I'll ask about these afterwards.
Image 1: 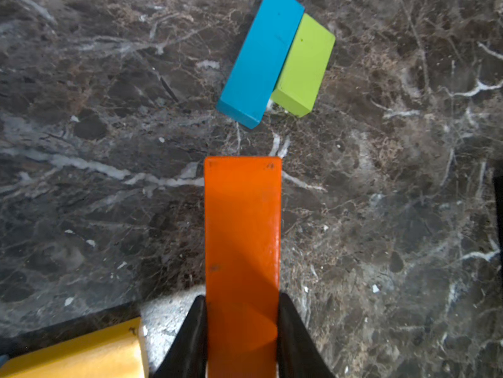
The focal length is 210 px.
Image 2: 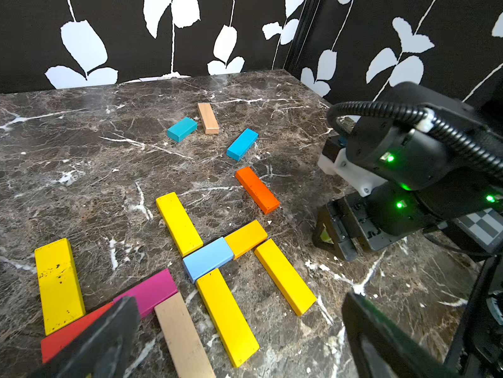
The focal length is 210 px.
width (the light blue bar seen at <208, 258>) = 1.2 in
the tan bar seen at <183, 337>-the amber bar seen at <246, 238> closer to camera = The tan bar
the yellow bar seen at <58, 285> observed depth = 8.6 in
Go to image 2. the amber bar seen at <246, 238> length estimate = 2.2 in
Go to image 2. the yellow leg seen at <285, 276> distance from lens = 10.9 in
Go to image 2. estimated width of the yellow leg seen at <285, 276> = 1.3 in
